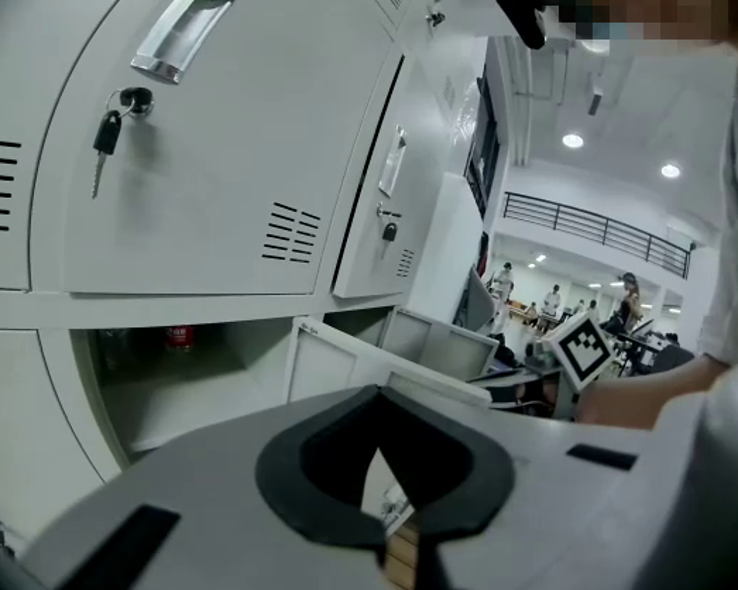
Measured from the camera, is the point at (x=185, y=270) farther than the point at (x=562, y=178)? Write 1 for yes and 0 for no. 0
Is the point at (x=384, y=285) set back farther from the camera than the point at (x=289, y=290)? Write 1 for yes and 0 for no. 1
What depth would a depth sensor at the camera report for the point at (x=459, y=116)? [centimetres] Approximately 45.4 centimetres
